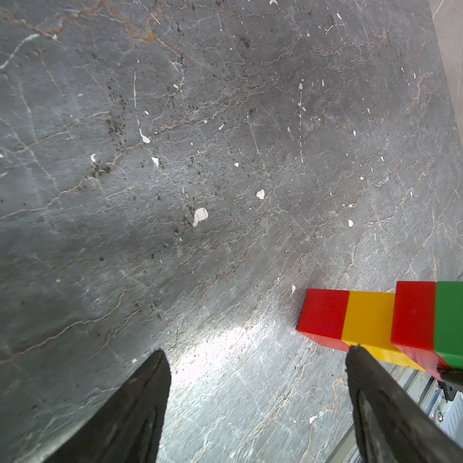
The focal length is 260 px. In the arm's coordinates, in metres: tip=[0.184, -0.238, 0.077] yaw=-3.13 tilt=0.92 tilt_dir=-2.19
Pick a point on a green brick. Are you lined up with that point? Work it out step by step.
Green brick: at (462, 328)
Where the gripper would land if it went straight down: (190, 340)
Error right in the picture ≈ 0.073 m
Error up in the picture ≈ 0.010 m
Picture right, in the arm's axes = (cos(yaw), sin(yaw)) = (cos(-3.13), sin(-3.13)) = (-1.000, -0.012)
Picture up, in the arm's axes = (-sin(yaw), cos(yaw)) = (0.012, -1.000)
Move = error right × picture right + error up × picture up = 0.073 × (-1.000, -0.012) + 0.010 × (0.012, -1.000) = (-0.073, -0.011) m
New position = tip + move = (0.184, -0.238) + (-0.073, -0.011) = (0.111, -0.249) m
Length of the move = √((-0.073)² + (-0.011)²) = 0.074 m
Lined up (within 0.02 m)? 0.074 ≥ 0.02, so no
